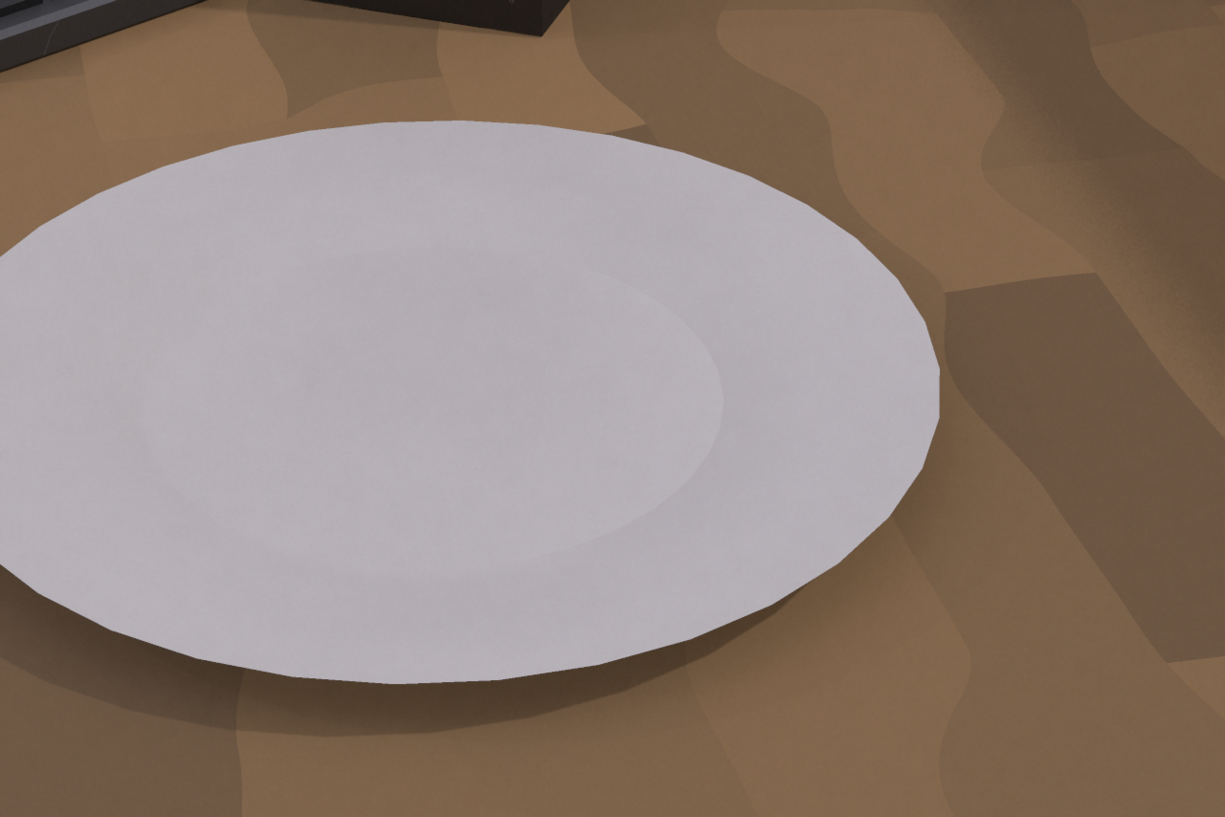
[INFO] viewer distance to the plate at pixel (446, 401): 0.73 m
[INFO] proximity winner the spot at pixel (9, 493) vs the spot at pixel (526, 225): the spot at pixel (9, 493)
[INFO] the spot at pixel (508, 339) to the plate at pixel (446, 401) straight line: 0.03 m
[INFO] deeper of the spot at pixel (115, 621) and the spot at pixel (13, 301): the spot at pixel (13, 301)
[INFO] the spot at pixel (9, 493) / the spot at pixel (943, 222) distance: 0.28 m
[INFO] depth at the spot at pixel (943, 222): 0.82 m
